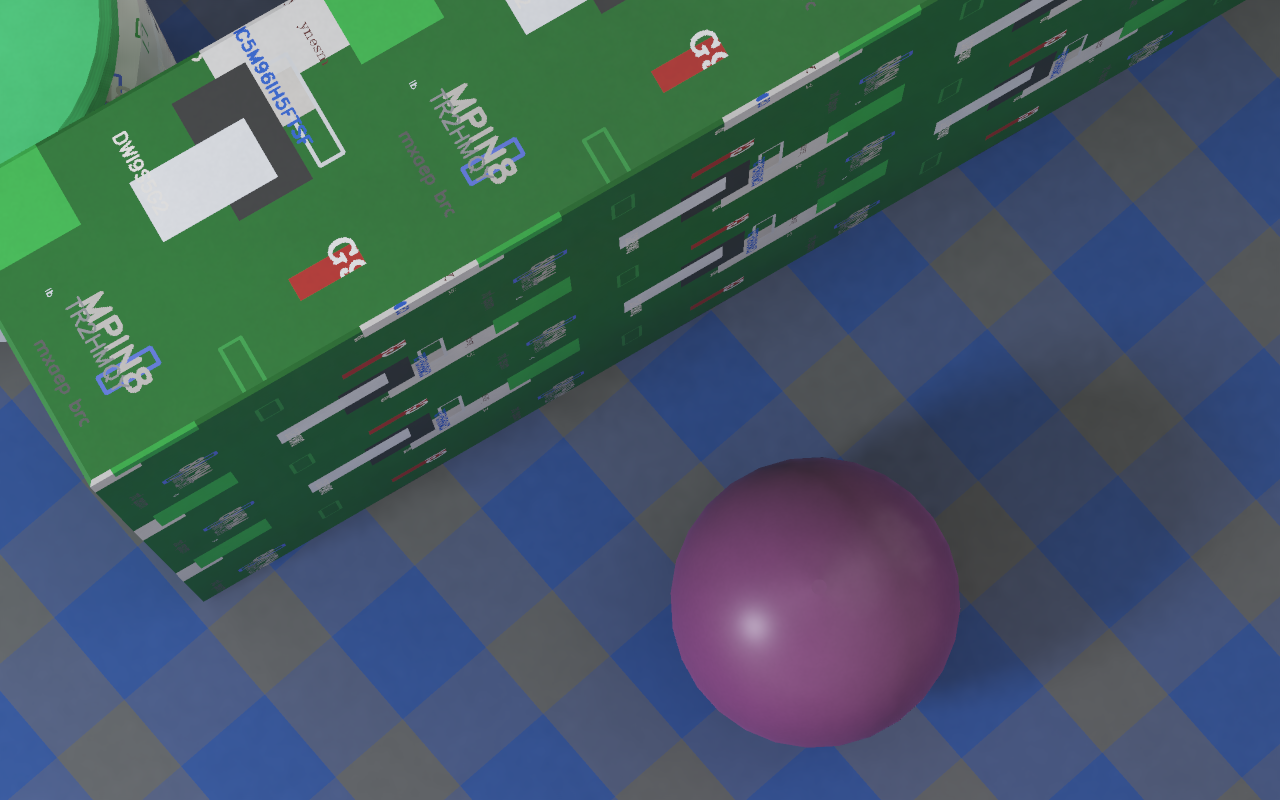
Measured from the camera, the closer of the ball at [815, 602] and the point at [70, 423] is the point at [70, 423].
The picture puts the point at [121, 312] at a depth of 76.9 cm.
The point at [514, 103] is at a depth of 77.3 cm.
Relative to the camera, the point at [624, 359] sits at a depth of 95.4 cm.
